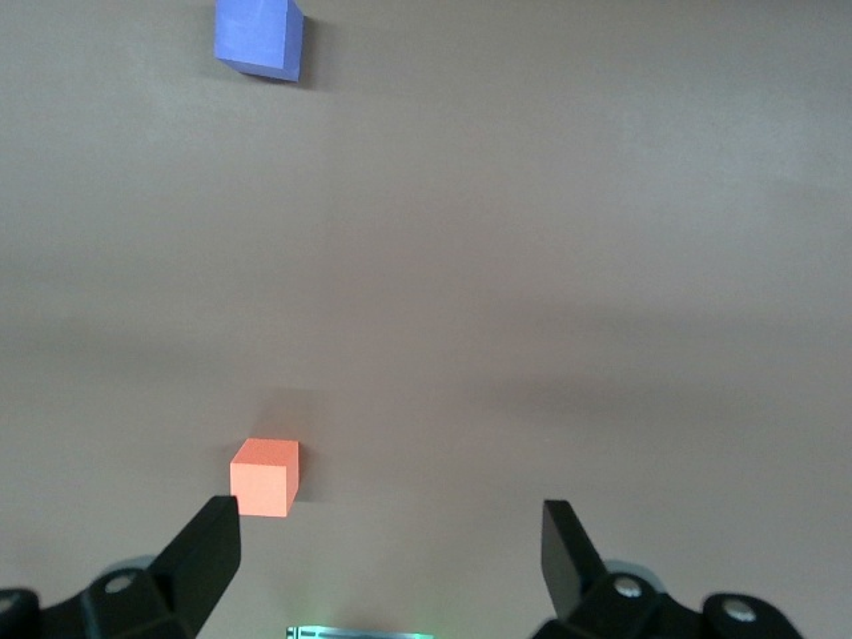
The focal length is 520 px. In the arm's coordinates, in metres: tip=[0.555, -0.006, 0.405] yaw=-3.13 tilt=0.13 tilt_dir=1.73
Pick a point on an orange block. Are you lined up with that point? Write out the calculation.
Orange block: pixel (265, 477)
Spot straight below the gripper: (408, 287)
Error right in the picture: about -0.157 m
Error up in the picture: about -0.195 m
Picture right, in the arm's axes = (cos(yaw), sin(yaw)) = (cos(-3.13), sin(-3.13)) = (-1.000, -0.012)
Picture up, in the arm's axes = (-sin(yaw), cos(yaw)) = (0.012, -1.000)
Move = error right * picture right + error up * picture up = -0.157 * (-1.000, -0.012) + (-0.195) * (0.012, -1.000) = (0.155, 0.197) m
Target = tip + move = (0.555, -0.006) + (0.155, 0.197) = (0.710, 0.191) m
Length of the move = sqrt(0.155^2 + 0.197^2) = 0.251 m
Lined up (within 0.02 m)? 0.251 >= 0.02, so no
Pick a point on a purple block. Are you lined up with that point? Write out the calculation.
Purple block: pixel (260, 33)
Spot straight below the gripper: (408, 287)
Error right in the picture: about -0.122 m
Error up in the picture: about 0.235 m
Picture right, in the arm's axes = (cos(yaw), sin(yaw)) = (cos(-3.13), sin(-3.13)) = (-1.000, -0.012)
Picture up, in the arm's axes = (-sin(yaw), cos(yaw)) = (0.012, -1.000)
Move = error right * picture right + error up * picture up = -0.122 * (-1.000, -0.012) + 0.235 * (0.012, -1.000) = (0.125, -0.234) m
Target = tip + move = (0.555, -0.006) + (0.125, -0.234) = (0.680, -0.240) m
Length of the move = sqrt(0.125^2 + (-0.234)^2) = 0.265 m
Lined up (within 0.02 m)? 0.265 >= 0.02, so no
